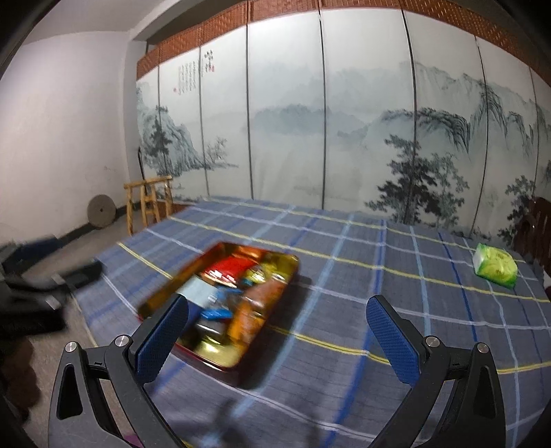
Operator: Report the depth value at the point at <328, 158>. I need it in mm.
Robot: 1113 millimetres
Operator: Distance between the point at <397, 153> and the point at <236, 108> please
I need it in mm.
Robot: 1045 millimetres
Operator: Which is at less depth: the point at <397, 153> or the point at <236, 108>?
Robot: the point at <397, 153>
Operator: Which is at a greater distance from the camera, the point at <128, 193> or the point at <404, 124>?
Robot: the point at <128, 193>
